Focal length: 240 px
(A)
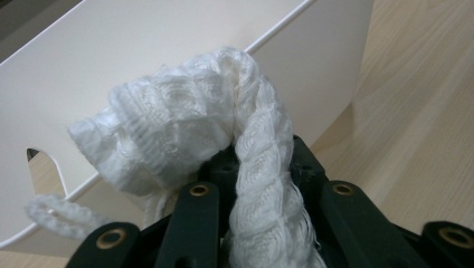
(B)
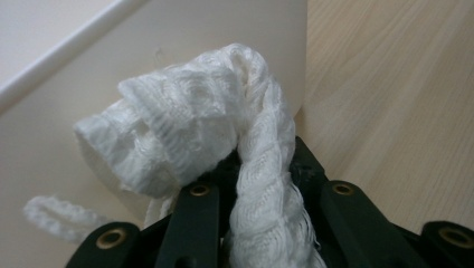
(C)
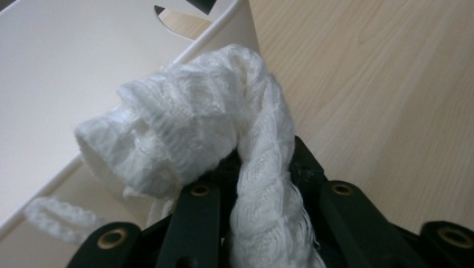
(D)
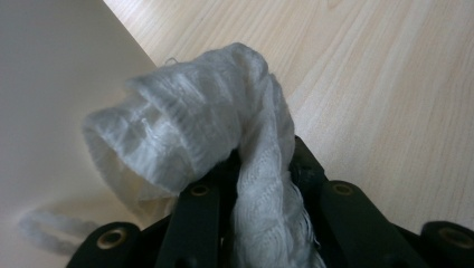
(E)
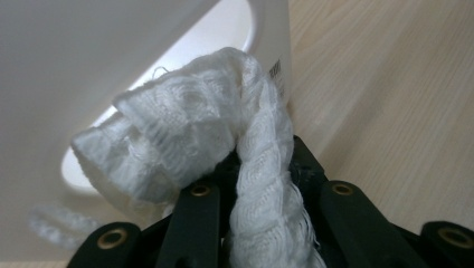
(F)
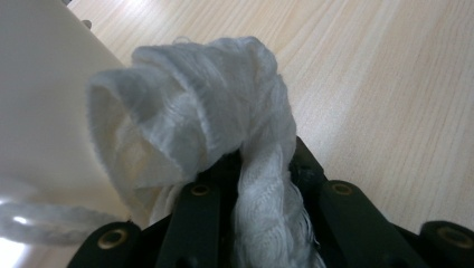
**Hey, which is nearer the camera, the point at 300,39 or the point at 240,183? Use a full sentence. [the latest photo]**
Between the point at 300,39 and the point at 240,183, the one closer to the camera is the point at 240,183.

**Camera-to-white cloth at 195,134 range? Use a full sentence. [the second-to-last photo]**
Relative to the camera, the white cloth at 195,134 sits at a depth of 7.2 centimetres.

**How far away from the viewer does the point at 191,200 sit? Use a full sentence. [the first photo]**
The range from the camera to the point at 191,200 is 6.9 centimetres.

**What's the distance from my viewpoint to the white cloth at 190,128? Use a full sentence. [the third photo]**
Along the camera's viewing axis, the white cloth at 190,128 is 7.4 centimetres out.

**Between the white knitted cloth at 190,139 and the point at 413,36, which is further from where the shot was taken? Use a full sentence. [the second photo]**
Out of the point at 413,36 and the white knitted cloth at 190,139, the one further from the camera is the point at 413,36.

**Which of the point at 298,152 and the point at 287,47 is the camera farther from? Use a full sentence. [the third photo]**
Out of the point at 298,152 and the point at 287,47, the one further from the camera is the point at 287,47.

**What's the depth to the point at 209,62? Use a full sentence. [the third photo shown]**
The depth of the point at 209,62 is 8.4 centimetres.

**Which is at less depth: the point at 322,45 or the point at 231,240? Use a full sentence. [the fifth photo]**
When the point at 322,45 and the point at 231,240 are compared by distance to the camera, the closer is the point at 231,240.

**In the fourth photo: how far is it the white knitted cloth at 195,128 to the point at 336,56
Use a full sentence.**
The white knitted cloth at 195,128 and the point at 336,56 are 13.6 centimetres apart.

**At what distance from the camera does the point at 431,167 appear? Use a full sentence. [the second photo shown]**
The camera sees the point at 431,167 at a depth of 15.4 centimetres.

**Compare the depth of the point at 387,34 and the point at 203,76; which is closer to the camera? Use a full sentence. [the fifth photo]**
Comparing the point at 387,34 and the point at 203,76, the smaller distance from the camera belongs to the point at 203,76.

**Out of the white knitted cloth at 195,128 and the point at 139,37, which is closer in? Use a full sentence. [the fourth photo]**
Between the white knitted cloth at 195,128 and the point at 139,37, the one more in the foreground is the white knitted cloth at 195,128.

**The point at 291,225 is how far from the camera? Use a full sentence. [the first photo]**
The camera sees the point at 291,225 at a depth of 6.4 centimetres.

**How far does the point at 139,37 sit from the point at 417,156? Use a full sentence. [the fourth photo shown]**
A straight line from the point at 417,156 to the point at 139,37 would be 26.2 centimetres long.

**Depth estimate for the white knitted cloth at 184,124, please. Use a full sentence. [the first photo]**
The white knitted cloth at 184,124 lies at roughly 7.5 centimetres from the camera.

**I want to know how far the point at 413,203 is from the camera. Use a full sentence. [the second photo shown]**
The distance between the camera and the point at 413,203 comes out to 14.7 centimetres.

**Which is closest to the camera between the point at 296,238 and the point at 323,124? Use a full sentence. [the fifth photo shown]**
Measured from the camera, the closer of the point at 296,238 and the point at 323,124 is the point at 296,238.

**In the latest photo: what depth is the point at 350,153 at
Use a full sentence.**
The distance from the camera to the point at 350,153 is 12.7 centimetres.

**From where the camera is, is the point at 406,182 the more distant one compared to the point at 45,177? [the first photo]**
Nope.

